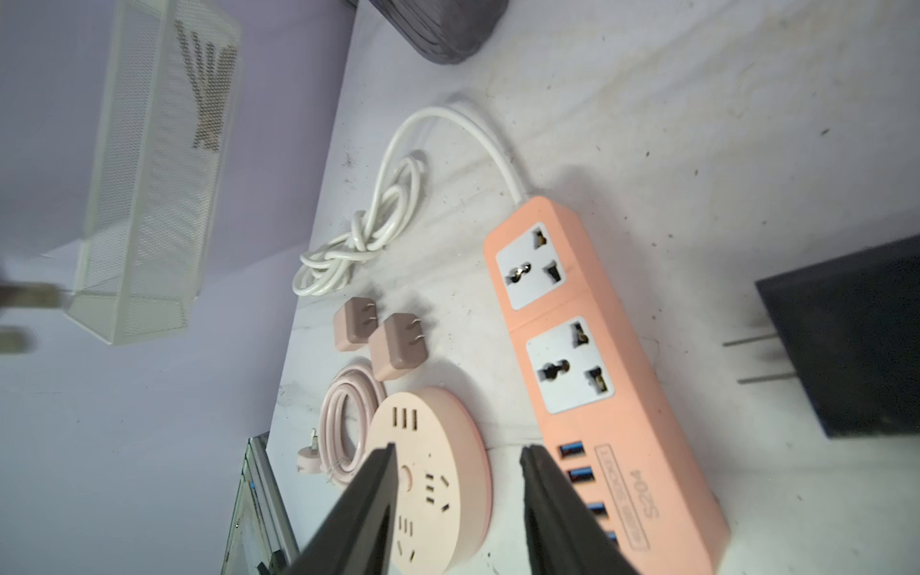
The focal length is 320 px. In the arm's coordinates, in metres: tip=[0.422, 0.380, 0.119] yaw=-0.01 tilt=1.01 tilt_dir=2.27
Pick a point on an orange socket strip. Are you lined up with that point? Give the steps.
Orange socket strip: at (615, 440)
Spot straight below the gripper: (573, 431)
Offset right in the picture ≈ 0.018 m
Offset up in the picture ≈ -0.001 m
Picture right, in the arm's axes = (cos(yaw), sin(yaw)) = (cos(-0.01), sin(-0.01)) = (1.000, -0.010)
Picture up, in the arm's axes = (-sin(yaw), cos(yaw)) = (0.010, 1.000)
Move = offset right × picture right + offset up × picture up = 0.018 × (1.000, -0.010) + (-0.001) × (0.010, 1.000) = (0.018, -0.001) m
Target = tip + move = (0.422, 0.380) + (0.018, -0.001) = (0.440, 0.379) m
Distance to move = √(0.018² + (-0.001)²) = 0.018 m
Lined up (within 0.02 m)? 0.018 < 0.02, so yes
